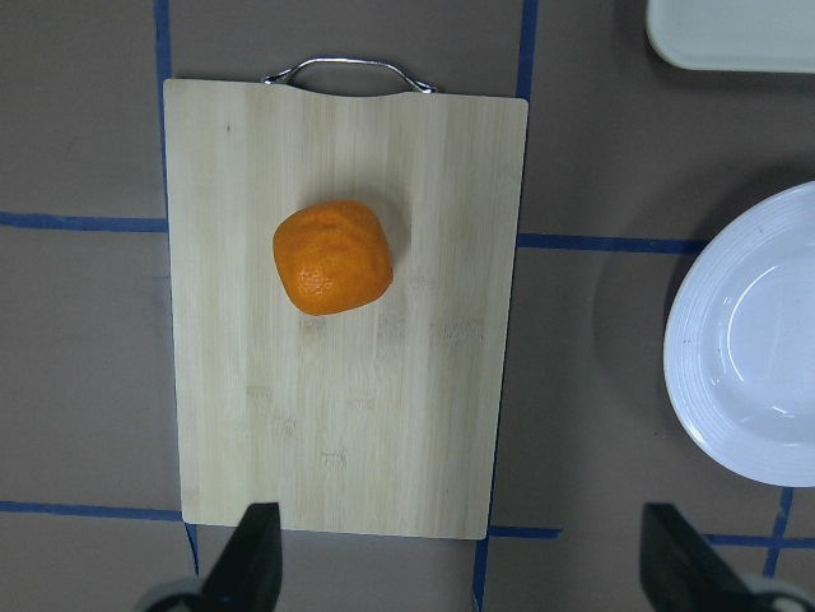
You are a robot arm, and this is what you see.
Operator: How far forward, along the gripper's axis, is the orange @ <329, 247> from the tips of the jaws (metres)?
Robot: 0.197 metres in the pointing direction.
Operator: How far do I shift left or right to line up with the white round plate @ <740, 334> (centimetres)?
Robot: Around 22.4 centimetres right.
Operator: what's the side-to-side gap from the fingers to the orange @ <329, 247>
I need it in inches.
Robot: Approximately 2.5 inches left.
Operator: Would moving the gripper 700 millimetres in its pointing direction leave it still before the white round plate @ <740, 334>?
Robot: No.
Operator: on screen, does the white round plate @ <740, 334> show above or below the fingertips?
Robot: The white round plate @ <740, 334> appears above the fingertips in the photo.
